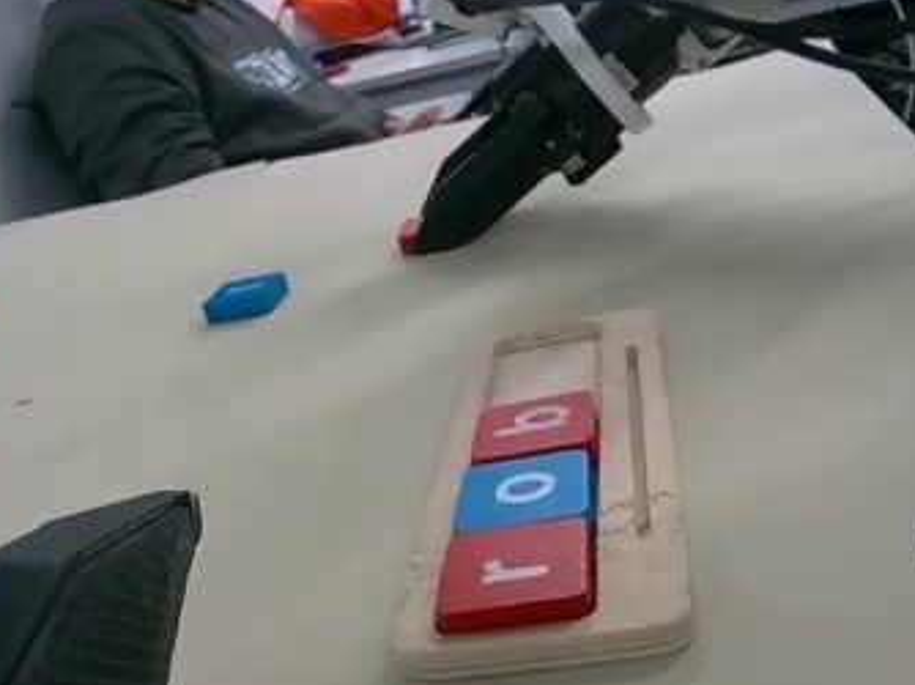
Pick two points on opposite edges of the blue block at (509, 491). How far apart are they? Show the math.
Actual size ≈ 3.1 cm
Edge pixels: (460, 493), (592, 490)
Size in the image = √((592 - 460)² + (493 - 490)²) = 132 px
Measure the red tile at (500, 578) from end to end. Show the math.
Actual size ≈ 3.0 cm
Edge pixels: (442, 587), (594, 566)
Size in the image = √((594 - 442)² + (587 - 566)²) = 153 px
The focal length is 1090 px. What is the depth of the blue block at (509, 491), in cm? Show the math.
Depth = focal length · actual size / size in the image = 1090 · 3.1 / 132 = 25.6 cm
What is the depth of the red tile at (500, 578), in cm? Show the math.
Depth = focal length · actual size / size in the image = 1090 · 3.0 / 153 = 21.4 cm
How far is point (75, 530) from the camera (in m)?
0.085
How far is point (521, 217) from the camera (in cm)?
46.8
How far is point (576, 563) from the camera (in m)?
0.213
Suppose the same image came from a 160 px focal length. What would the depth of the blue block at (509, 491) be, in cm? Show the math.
Depth = focal length · actual size / size in the image = 160 · 3.1 / 132 = 3.8 cm
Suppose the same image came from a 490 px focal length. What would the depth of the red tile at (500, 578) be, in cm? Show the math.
Depth = focal length · actual size / size in the image = 490 · 3.0 / 153 = 9.6 cm
